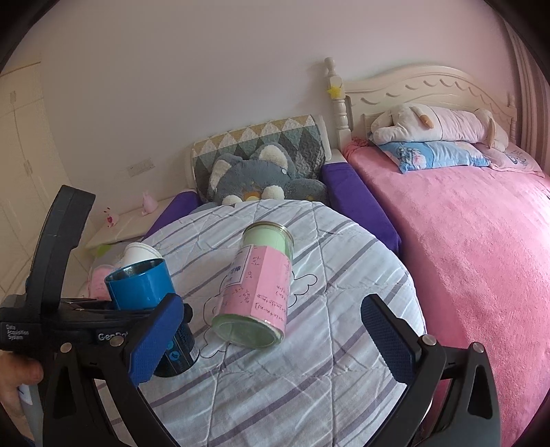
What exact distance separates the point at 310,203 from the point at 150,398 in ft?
1.30

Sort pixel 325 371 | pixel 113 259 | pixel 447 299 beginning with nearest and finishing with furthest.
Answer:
pixel 325 371 < pixel 447 299 < pixel 113 259

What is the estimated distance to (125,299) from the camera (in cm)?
13.6

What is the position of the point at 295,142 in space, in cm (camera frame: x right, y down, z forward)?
(11.1, -42.9, 91.2)

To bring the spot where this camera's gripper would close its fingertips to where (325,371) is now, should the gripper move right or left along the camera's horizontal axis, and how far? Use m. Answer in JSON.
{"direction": "right", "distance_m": 0.046}

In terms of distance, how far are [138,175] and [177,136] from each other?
443 millimetres

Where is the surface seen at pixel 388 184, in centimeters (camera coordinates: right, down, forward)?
(42.0, -18.4, 65.8)

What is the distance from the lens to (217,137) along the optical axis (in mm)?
1013

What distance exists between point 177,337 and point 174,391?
0.08 m

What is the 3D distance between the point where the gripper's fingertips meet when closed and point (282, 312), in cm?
5.8

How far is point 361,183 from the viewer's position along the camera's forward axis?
694 mm

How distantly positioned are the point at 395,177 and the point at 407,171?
0.09 metres

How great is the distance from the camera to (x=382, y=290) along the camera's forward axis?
20.4 cm

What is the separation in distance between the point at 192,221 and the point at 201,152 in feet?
2.35

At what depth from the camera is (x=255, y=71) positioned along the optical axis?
85.4 centimetres

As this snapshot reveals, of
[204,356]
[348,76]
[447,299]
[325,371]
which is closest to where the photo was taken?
[325,371]

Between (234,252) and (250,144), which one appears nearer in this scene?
(234,252)

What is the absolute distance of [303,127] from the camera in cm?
90.4

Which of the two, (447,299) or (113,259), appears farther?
(113,259)

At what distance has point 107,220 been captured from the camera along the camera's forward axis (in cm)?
129.0

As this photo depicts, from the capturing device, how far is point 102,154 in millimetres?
1131

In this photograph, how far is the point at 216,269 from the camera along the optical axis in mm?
300

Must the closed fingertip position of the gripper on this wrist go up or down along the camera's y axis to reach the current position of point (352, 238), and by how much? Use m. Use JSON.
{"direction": "up", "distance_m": 0.032}

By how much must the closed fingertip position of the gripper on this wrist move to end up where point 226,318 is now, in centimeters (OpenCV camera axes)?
(-3.7, 3.1, 3.1)

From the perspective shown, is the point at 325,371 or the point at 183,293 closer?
the point at 325,371

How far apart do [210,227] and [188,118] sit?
3.200 feet

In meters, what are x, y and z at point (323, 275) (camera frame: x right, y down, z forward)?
(0.063, 0.047, 0.246)
